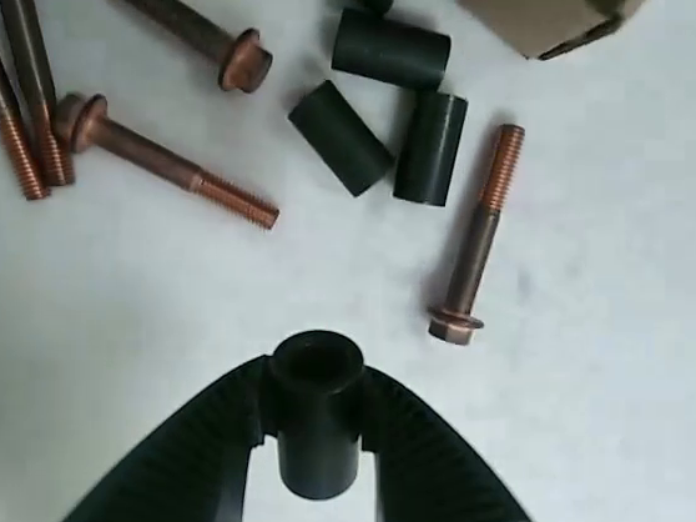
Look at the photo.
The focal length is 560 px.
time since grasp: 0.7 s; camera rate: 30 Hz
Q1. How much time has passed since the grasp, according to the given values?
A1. 0.7 s

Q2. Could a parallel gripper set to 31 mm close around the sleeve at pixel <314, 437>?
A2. yes

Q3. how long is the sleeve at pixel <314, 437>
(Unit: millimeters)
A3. 40 mm

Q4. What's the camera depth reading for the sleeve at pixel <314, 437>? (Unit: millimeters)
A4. 122 mm

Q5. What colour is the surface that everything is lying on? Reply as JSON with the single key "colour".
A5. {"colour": "white"}

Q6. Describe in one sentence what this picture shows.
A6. A gripper holds a dark hollow cylinder above a pale surface scattered with copper-coloured flanged bolts, more dark cylinders and part of a cardboard object.

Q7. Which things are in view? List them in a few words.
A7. Bolts, dark cylinders, gripper fingers, cardboard piece

